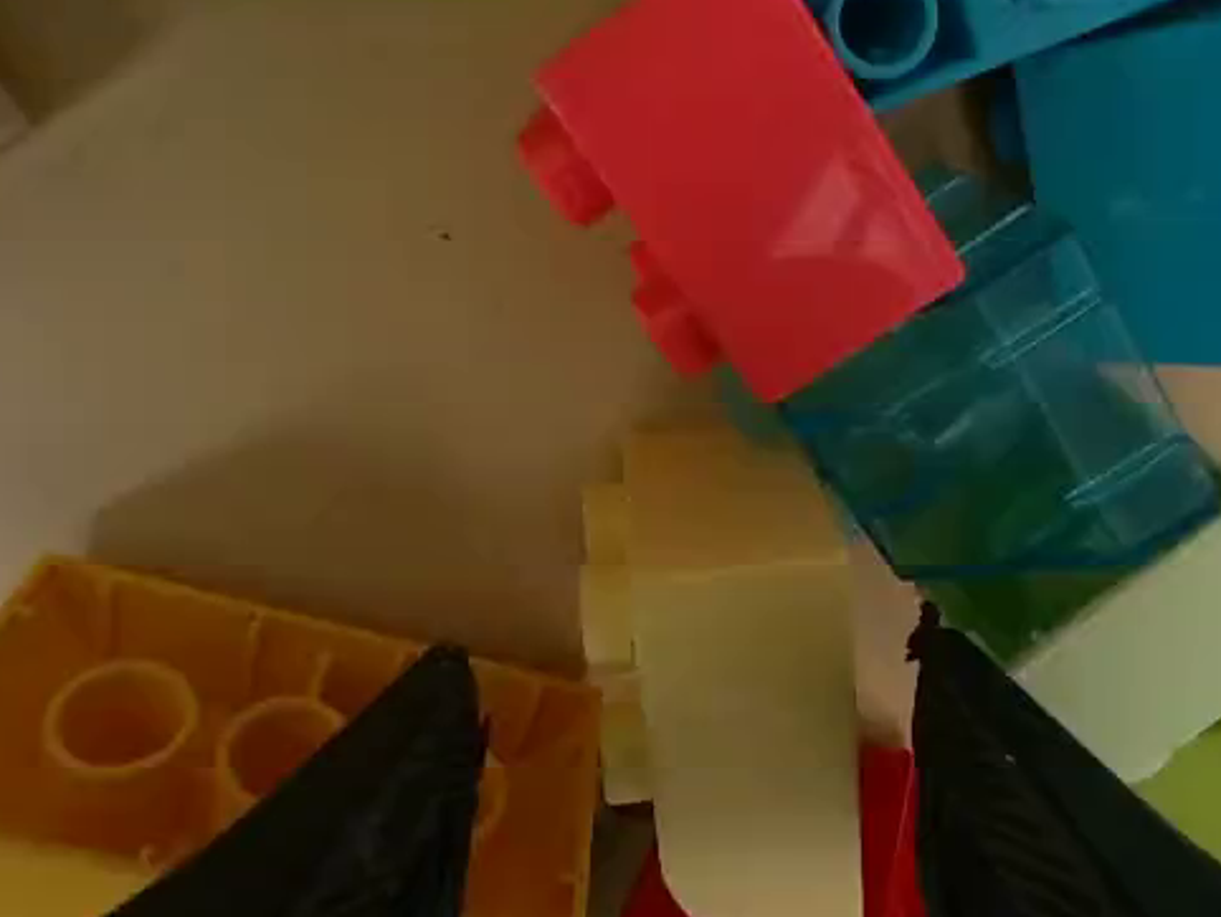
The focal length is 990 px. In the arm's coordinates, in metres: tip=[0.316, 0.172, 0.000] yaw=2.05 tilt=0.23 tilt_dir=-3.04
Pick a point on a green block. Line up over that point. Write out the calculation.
Green block: at (1179, 637)
Where the gripper would land: (698, 690)
Offset right in the picture ≈ 0.043 m
Offset up in the picture ≈ 0.007 m
Picture right, in the arm's axes = (cos(yaw), sin(yaw)) = (cos(2.05), sin(2.05)) = (-0.461, 0.887)
Picture up, in the arm's axes = (-sin(yaw), cos(yaw)) = (-0.887, -0.461)
Move = offset right · picture right + offset up · picture up = 0.043 · (-0.461, 0.887) + 0.007 · (-0.887, -0.461) = (-0.026, 0.035) m
Goal = tip + move = (0.316, 0.172) + (-0.026, 0.035) = (0.290, 0.207) m
Length of the move = √((-0.026)² + 0.035²) = 0.044 m
Already lined up (within 0.02 m)? 0.044 ≥ 0.02, so no
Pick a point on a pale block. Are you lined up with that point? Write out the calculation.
Pale block: at (751, 728)
Where the gripper would land: (698, 690)
Offset right in the picture ≈ 0.004 m
Offset up in the picture ≈ 0.000 m
Picture right, in the arm's axes = (cos(yaw), sin(yaw)) = (cos(2.05), sin(2.05)) = (-0.461, 0.887)
Picture up, in the arm's axes = (-sin(yaw), cos(yaw)) = (-0.887, -0.461)
Move = offset right · picture right + offset up · picture up = 0.004 · (-0.461, 0.887) + 0.000 · (-0.887, -0.461) = (-0.002, 0.004) m
Goal = tip + move = (0.316, 0.172) + (-0.002, 0.004) = (0.314, 0.176) m
Length of the move = √((-0.002)² + 0.004²) = 0.004 m
Lined up (within 0.02 m)? 0.004 < 0.02, so yes
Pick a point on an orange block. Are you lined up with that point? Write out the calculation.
Orange block: at (193, 675)
Where the gripper would land: (698, 690)
Offset right in the picture ≈ -0.055 m
Offset up in the picture ≈ -0.008 m
Picture right, in the arm's axes = (cos(yaw), sin(yaw)) = (cos(2.05), sin(2.05)) = (-0.461, 0.887)
Picture up, in the arm's axes = (-sin(yaw), cos(yaw)) = (-0.887, -0.461)
Move = offset right · picture right + offset up · picture up = -0.055 · (-0.461, 0.887) + (-0.008) · (-0.887, -0.461) = (0.032, -0.045) m
Goal = tip + move = (0.316, 0.172) + (0.032, -0.045) = (0.348, 0.127) m
Length of the move = √(0.032² + (-0.045)²) = 0.055 m
Lined up (within 0.02 m)? 0.055 ≥ 0.02, so no
